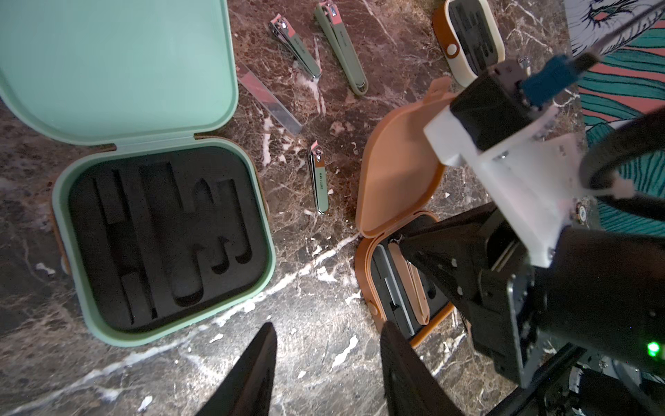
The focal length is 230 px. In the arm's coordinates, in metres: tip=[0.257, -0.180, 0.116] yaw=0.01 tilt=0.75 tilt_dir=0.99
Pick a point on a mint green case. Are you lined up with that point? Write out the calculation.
Mint green case: at (161, 245)
Going straight down, the gripper lands at: (267, 286)
Offset right in the image: about -0.071 m
Offset up in the image: about 0.032 m
Image right, in the arm's axes = (cos(yaw), sin(yaw)) = (cos(0.01), sin(0.01)) = (1.000, 0.010)
Image up, in the arm's axes = (-sin(yaw), cos(yaw)) = (-0.010, 1.000)
Move = offset right * image right + offset up * image up = -0.071 * (1.000, 0.010) + 0.032 * (-0.010, 1.000) = (-0.071, 0.031) m
Goal = tip + move = (0.257, -0.180) + (-0.071, 0.031) = (0.186, -0.149) m
Distance to move = sqrt((-0.071)^2 + 0.031^2) = 0.077 m
Lined up (within 0.02 m)? 0.077 >= 0.02, so no
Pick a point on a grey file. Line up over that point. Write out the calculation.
Grey file: at (394, 295)
Going straight down, the gripper lands at: (267, 286)
Offset right in the image: about 0.117 m
Offset up in the image: about -0.015 m
Image right, in the arm's axes = (cos(yaw), sin(yaw)) = (cos(0.01), sin(0.01)) = (1.000, 0.010)
Image up, in the arm's axes = (-sin(yaw), cos(yaw)) = (-0.010, 1.000)
Move = offset right * image right + offset up * image up = 0.117 * (1.000, 0.010) + (-0.015) * (-0.010, 1.000) = (0.117, -0.014) m
Goal = tip + move = (0.257, -0.180) + (0.117, -0.014) = (0.374, -0.194) m
Distance to move = sqrt(0.117^2 + (-0.014)^2) = 0.118 m
Lined up before moving (within 0.02 m)? 0.118 >= 0.02, so no
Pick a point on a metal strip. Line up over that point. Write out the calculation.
Metal strip: at (269, 98)
Going straight down, the gripper lands at: (267, 286)
Offset right in the image: about -0.004 m
Offset up in the image: about 0.146 m
Image right, in the arm's axes = (cos(yaw), sin(yaw)) = (cos(0.01), sin(0.01)) = (1.000, 0.010)
Image up, in the arm's axes = (-sin(yaw), cos(yaw)) = (-0.010, 1.000)
Move = offset right * image right + offset up * image up = -0.004 * (1.000, 0.010) + 0.146 * (-0.010, 1.000) = (-0.005, 0.146) m
Goal = tip + move = (0.257, -0.180) + (-0.005, 0.146) = (0.252, -0.034) m
Distance to move = sqrt((-0.005)^2 + 0.146^2) = 0.146 m
Lined up before moving (within 0.02 m)? 0.146 >= 0.02, so no
